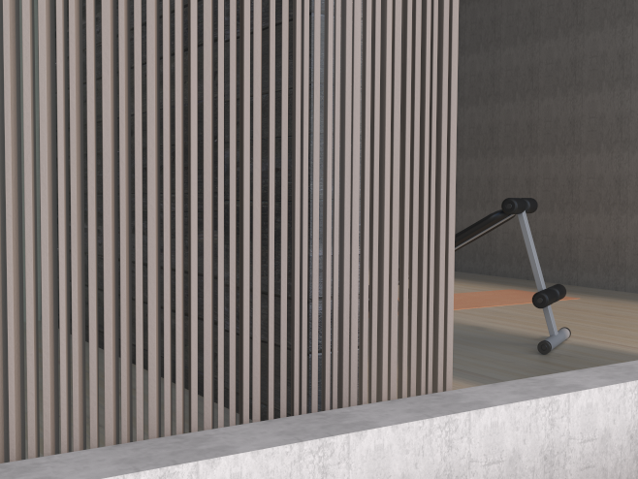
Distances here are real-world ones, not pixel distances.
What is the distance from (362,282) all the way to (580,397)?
644 millimetres

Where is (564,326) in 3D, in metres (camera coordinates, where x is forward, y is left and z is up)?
(4.93, -1.44, -0.51)

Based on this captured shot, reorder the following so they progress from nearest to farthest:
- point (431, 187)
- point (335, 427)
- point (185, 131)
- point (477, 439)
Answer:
1. point (335, 427)
2. point (477, 439)
3. point (431, 187)
4. point (185, 131)

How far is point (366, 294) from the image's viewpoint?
204 centimetres

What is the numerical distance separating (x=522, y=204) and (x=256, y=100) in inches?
102

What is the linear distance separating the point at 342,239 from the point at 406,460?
52cm

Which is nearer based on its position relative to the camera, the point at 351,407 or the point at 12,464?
the point at 12,464

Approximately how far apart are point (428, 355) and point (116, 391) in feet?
2.57

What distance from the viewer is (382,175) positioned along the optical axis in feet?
6.78

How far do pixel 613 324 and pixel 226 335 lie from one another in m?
2.86

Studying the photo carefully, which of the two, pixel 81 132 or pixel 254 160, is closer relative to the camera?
pixel 81 132

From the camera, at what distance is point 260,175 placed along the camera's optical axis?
187 centimetres

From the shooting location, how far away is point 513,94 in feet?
25.5

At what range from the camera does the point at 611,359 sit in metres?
3.92

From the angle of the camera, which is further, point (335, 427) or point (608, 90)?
point (608, 90)

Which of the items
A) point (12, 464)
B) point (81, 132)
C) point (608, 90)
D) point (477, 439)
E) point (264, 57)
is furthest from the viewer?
point (608, 90)

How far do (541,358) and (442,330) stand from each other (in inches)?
77.0

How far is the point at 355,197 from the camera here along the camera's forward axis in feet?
6.59

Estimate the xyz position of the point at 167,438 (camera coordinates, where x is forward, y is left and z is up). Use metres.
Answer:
(1.75, 0.30, -0.40)

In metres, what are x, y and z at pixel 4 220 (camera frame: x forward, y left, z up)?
(1.65, 0.58, 0.03)

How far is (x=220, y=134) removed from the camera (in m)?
1.82

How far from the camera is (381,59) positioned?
207 centimetres

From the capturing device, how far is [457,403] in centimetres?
202
